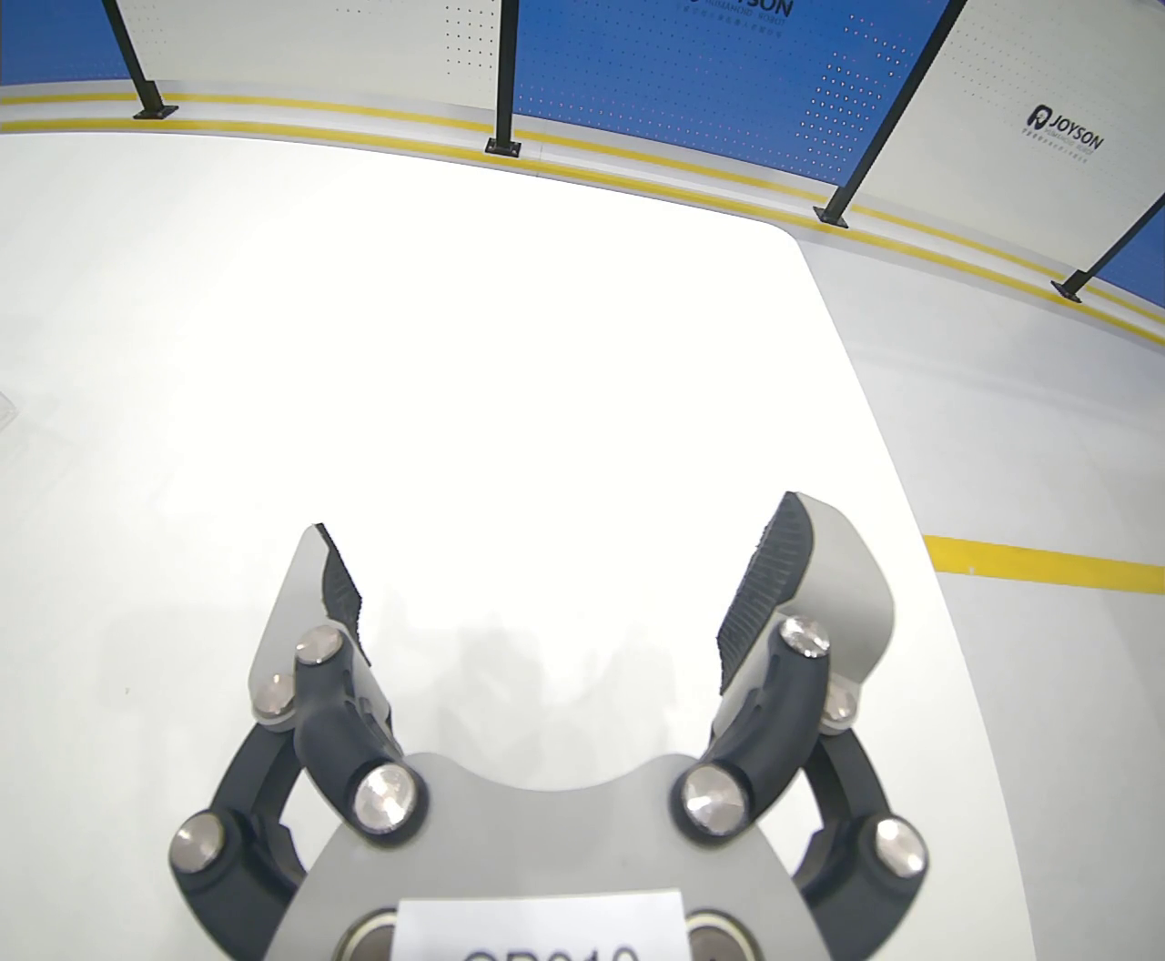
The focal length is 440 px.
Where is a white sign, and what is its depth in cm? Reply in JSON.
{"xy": [641, 925], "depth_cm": 4.5}
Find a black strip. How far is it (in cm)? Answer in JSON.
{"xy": [831, 215], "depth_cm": 188.6}
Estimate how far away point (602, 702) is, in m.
0.177
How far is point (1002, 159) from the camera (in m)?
1.608
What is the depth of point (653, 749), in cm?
17.1
